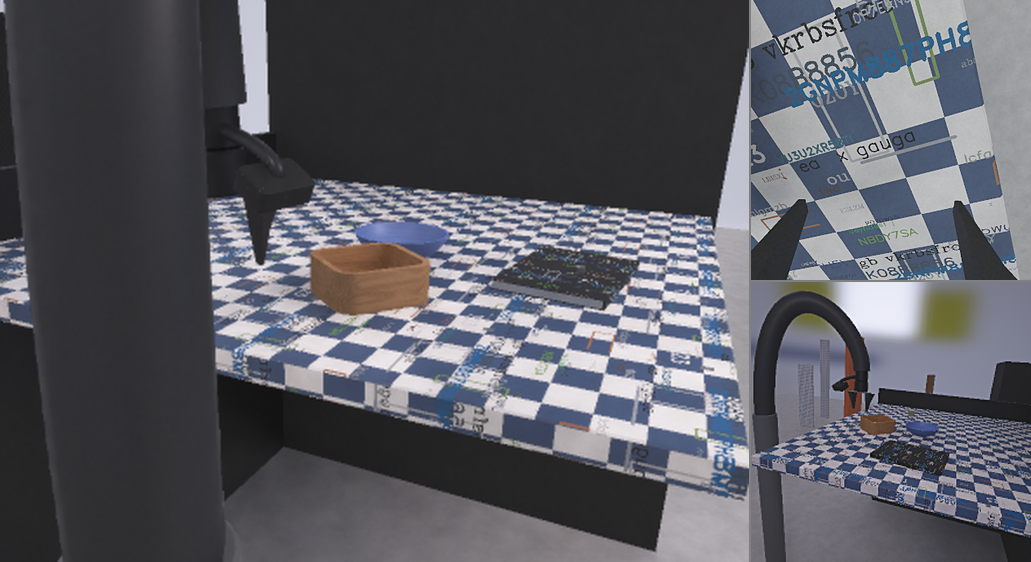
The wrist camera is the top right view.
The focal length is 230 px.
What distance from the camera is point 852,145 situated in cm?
16.8

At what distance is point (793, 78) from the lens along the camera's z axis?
14.6cm

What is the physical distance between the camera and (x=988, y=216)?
7.65 inches

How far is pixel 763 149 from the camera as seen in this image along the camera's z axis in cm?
17.5

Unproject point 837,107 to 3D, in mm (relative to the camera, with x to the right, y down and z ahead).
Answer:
(-36, -22, 154)

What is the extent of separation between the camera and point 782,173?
0.608 ft

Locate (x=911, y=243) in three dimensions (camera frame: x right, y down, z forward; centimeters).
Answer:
(1.9, 9.3, 21.7)

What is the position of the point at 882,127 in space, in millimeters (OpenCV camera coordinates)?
(-6, -9, 159)

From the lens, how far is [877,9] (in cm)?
12.3

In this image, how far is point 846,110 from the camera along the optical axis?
15.4 centimetres

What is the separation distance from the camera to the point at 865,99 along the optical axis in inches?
5.89

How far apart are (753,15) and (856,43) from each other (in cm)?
5.9

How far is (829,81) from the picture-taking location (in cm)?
14.5
